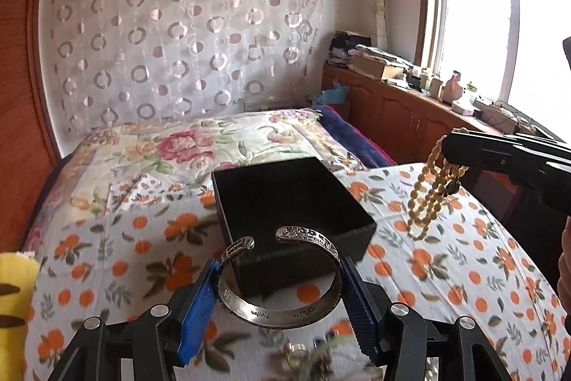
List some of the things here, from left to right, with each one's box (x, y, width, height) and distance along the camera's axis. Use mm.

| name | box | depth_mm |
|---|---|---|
| floral blanket | [25, 109, 341, 142] | 948 |
| black open box | [212, 157, 164, 141] | 288 |
| blue plastic bag | [309, 79, 40, 27] | 1768 |
| cardboard box | [351, 55, 53, 25] | 1480 |
| pink bottle | [442, 71, 21, 33] | 1146 |

